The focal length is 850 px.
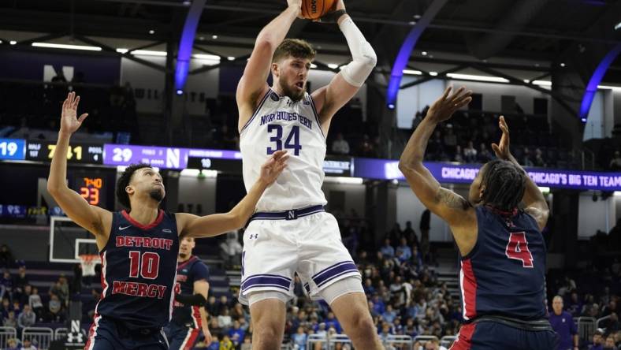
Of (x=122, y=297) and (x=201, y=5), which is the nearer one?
(x=122, y=297)

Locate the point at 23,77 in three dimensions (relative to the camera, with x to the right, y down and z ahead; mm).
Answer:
(-11949, -4048, 35312)

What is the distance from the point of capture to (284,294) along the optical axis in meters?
6.20

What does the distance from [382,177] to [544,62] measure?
12.2 meters

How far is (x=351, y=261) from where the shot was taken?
634 cm

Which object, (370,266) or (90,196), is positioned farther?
(370,266)

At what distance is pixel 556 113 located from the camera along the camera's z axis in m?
37.9

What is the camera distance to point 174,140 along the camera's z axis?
3108 centimetres

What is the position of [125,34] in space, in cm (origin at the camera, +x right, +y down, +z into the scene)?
(-746, -568, 3428)

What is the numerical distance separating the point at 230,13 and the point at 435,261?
12.8 meters

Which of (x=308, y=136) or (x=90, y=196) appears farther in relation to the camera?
(x=90, y=196)

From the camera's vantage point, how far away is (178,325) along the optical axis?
10.0 m

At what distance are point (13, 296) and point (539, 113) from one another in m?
25.6

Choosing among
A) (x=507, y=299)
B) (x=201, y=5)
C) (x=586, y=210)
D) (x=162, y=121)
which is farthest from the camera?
(x=586, y=210)

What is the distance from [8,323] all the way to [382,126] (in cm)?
1657

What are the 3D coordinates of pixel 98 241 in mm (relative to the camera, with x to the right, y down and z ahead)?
(-1598, 503, 6410)

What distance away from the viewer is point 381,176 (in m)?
30.1

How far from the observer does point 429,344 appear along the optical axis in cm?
2083

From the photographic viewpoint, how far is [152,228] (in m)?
6.47

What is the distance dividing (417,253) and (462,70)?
10.4m

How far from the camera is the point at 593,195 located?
3719 cm

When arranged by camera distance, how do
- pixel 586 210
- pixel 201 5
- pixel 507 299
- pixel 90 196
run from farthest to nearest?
pixel 586 210 → pixel 201 5 → pixel 90 196 → pixel 507 299

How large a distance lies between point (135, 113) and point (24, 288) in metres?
10.0
